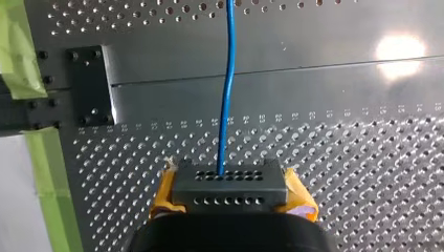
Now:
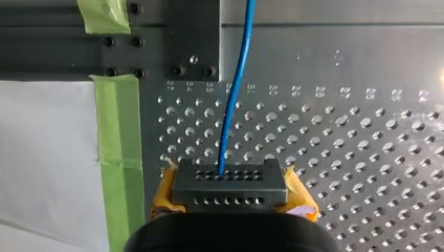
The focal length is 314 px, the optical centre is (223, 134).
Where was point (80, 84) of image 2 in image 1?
[14, 137]
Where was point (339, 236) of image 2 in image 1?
hidden
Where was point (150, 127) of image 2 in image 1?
[71, 163]
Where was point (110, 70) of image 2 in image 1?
[35, 125]
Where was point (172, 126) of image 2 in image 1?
[88, 160]
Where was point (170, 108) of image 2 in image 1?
[84, 147]
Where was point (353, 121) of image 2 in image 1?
[209, 140]
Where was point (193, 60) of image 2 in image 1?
[94, 111]
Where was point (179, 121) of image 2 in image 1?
[92, 156]
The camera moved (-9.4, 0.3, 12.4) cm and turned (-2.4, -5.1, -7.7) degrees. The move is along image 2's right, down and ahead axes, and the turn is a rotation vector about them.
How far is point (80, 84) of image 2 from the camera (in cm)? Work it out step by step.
Match in image 1: (14, 137)
Lens distortion: small
With the camera's turn undone = (14, 137) rotated by (2.4, 5.1, 7.7) degrees = (54, 99)
Shift in x = 54 - 80 = -26 px
Pixels from centre = 54 - 223 = -169 px
Depth = (focal length * move right - pixels from centre * move ahead) / shift = (314 * (-9.4) - (-169) * 12.4) / (-26) = (-2951.6 - (-2095.6)) / (-26) = -856 / (-26) = 32.9 cm
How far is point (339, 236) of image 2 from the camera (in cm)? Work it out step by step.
Match in image 1: hidden, so can't triangulate
Estimated depth: about 30.0 cm
